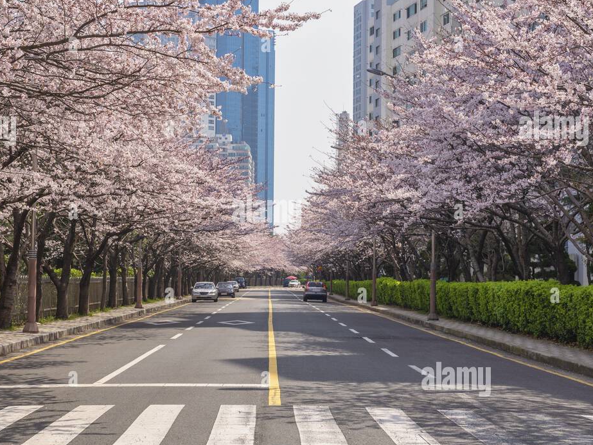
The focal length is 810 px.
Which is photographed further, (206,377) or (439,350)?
(439,350)

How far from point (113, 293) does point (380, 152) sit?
2010cm

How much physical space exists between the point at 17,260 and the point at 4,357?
24.3 feet

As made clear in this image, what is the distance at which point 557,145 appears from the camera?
20.2 m

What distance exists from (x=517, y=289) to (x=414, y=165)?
20.5 feet

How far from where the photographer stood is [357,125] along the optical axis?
43731 millimetres

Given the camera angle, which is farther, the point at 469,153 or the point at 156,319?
the point at 156,319

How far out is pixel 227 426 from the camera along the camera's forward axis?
914 cm

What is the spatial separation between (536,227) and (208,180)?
1348cm

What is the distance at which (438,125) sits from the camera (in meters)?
24.5

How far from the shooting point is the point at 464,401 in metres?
11.5

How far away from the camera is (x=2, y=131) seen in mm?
16494

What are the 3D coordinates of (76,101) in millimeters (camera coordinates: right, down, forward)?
(-3438, -1895, 12565)

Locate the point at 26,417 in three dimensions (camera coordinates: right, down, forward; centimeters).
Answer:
(-334, 240, 981)

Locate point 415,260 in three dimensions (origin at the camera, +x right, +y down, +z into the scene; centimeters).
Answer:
(829, 266, 5642)

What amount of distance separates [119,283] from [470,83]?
35682 millimetres

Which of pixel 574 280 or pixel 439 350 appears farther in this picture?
pixel 574 280

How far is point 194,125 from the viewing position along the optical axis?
53.3 feet

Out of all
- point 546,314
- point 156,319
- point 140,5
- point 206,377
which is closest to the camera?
point 140,5

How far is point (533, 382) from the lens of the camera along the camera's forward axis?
1405cm

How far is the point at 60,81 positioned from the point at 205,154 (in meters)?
35.0

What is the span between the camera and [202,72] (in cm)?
1294

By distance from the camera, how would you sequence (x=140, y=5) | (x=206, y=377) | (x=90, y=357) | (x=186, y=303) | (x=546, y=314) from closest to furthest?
(x=140, y=5)
(x=206, y=377)
(x=90, y=357)
(x=546, y=314)
(x=186, y=303)
